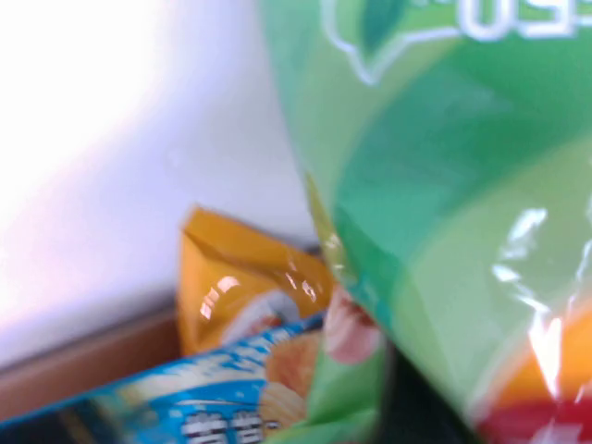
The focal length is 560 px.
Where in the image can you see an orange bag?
[231, 277]

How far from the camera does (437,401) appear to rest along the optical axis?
82 mm

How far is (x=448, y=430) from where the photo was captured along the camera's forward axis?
0.247 ft

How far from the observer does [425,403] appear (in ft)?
0.27

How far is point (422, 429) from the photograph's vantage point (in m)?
0.07
